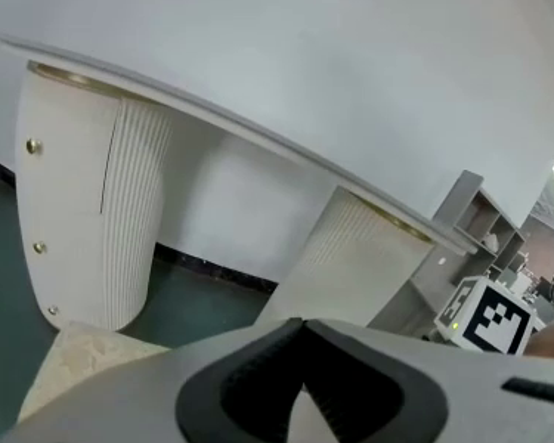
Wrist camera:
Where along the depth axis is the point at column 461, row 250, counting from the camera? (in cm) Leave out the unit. 34.8
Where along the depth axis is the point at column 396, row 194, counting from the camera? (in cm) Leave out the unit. 92.8
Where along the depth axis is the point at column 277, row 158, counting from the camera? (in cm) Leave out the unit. 82.0
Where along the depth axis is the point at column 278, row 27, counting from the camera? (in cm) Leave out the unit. 62.0
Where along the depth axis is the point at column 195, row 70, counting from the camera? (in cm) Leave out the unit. 67.5
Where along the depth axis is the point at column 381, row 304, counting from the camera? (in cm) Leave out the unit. 52.2
